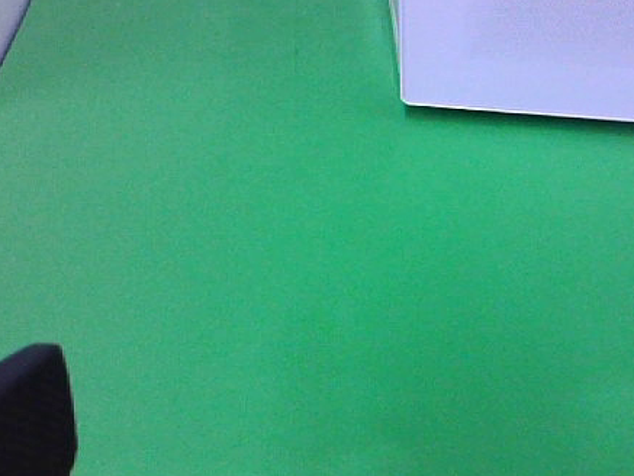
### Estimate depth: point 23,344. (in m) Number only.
0.450

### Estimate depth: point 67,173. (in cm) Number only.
54.9

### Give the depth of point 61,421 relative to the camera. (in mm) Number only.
120

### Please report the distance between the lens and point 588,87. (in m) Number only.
0.492

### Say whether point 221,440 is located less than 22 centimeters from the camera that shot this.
no

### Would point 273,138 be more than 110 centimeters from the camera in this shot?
no

